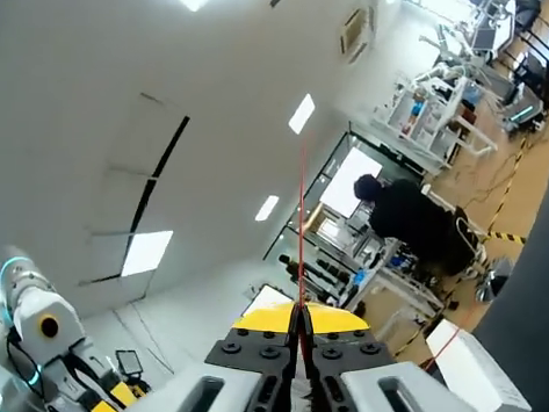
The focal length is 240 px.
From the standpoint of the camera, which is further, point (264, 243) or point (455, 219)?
point (264, 243)

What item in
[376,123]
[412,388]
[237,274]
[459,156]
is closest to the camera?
[412,388]

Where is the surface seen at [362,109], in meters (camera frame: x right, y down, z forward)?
(1.741, -1.941, 4.415)

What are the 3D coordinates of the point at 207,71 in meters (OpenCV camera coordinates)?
(-0.573, -1.078, 1.721)

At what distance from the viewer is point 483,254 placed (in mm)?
1364

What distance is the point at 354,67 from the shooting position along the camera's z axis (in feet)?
13.739

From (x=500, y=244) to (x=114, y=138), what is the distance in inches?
114.89

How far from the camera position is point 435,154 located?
12.313 feet

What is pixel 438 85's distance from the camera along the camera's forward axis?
3777 mm

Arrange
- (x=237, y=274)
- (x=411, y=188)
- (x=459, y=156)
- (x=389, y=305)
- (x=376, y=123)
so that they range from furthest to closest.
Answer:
1. (x=237, y=274)
2. (x=376, y=123)
3. (x=459, y=156)
4. (x=389, y=305)
5. (x=411, y=188)

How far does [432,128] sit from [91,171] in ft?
16.041

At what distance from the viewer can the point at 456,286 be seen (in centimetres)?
157.0

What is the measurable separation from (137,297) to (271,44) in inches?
133.54

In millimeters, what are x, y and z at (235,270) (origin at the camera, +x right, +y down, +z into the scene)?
(-884, 1424, 5218)

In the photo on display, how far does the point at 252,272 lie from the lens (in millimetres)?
5650

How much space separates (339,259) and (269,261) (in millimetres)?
1901

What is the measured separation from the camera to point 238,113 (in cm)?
242.8

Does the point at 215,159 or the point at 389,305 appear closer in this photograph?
the point at 215,159

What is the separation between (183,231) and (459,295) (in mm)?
3034

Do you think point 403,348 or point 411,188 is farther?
point 403,348

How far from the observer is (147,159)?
1786 millimetres

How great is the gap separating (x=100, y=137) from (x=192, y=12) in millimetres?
1032

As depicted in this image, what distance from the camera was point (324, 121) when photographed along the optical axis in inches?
184.00
